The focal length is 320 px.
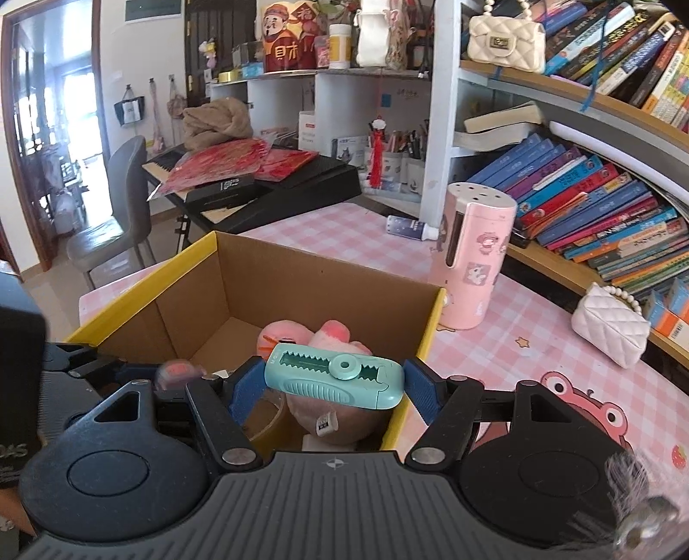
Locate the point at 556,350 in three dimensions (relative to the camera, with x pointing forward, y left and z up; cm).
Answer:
(34.0, -29.1, -8.3)

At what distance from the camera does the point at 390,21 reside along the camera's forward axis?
1.321 ft

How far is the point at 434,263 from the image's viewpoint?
36.6cm

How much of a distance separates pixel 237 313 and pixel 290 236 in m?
0.227

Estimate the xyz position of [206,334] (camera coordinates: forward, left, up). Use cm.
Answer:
(34.8, 14.6, -5.5)

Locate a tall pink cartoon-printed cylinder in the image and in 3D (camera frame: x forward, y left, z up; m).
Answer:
(474, 263), at (0.321, -0.151, 0.025)

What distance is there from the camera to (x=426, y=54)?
0.502m

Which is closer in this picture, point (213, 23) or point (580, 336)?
point (580, 336)

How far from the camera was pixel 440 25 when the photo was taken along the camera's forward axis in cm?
37.0

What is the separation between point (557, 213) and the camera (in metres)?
0.439

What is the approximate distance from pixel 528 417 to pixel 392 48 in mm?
593

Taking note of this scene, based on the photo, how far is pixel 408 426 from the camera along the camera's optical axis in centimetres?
27.0

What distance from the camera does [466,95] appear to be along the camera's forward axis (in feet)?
1.525

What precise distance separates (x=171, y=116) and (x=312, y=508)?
2721 millimetres

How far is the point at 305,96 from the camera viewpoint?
3.561 feet

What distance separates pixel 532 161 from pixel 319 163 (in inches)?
18.95

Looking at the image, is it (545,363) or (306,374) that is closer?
(306,374)
